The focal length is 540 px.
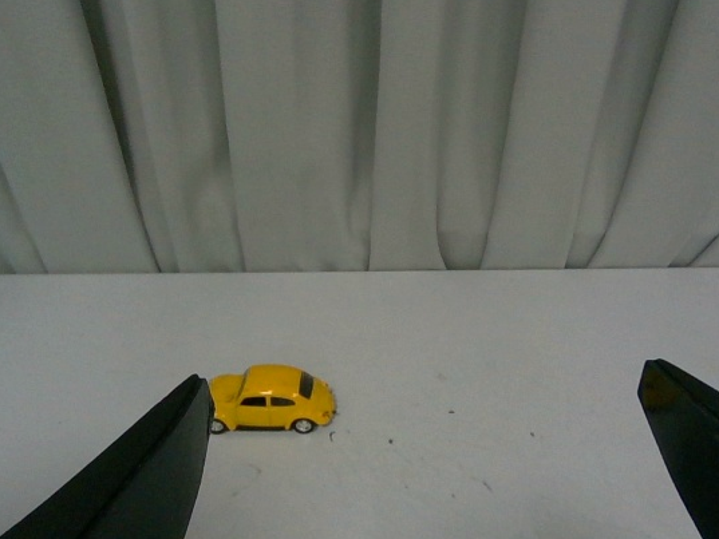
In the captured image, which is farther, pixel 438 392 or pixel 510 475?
pixel 438 392

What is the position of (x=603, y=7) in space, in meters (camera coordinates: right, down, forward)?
(0.185, -0.199, 0.398)

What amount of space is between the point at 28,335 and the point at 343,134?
375mm

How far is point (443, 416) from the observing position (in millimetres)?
435

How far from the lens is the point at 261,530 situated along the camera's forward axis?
1.156 feet

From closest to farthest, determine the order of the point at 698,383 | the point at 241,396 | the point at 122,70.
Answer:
1. the point at 698,383
2. the point at 241,396
3. the point at 122,70

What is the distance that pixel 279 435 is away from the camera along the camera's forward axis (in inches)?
16.50

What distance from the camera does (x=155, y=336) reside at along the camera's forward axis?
531mm

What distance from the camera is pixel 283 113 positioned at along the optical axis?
1.496 ft

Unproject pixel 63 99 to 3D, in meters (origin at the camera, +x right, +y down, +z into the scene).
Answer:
(-0.256, -0.147, 0.454)

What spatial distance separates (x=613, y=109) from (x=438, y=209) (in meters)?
0.180

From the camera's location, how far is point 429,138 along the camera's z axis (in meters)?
0.470

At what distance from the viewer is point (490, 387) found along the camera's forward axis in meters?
0.464

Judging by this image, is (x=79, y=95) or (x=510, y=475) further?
(x=79, y=95)

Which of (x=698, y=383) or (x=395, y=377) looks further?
(x=395, y=377)

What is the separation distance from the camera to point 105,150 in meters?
0.487

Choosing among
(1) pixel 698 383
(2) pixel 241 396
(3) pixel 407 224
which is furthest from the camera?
(3) pixel 407 224

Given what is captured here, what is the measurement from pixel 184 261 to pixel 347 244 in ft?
0.566

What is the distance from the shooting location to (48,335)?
0.535m

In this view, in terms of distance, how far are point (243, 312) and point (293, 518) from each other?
253mm

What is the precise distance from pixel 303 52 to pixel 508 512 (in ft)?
1.238

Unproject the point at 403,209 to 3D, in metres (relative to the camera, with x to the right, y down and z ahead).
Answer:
(0.043, -0.058, 0.516)
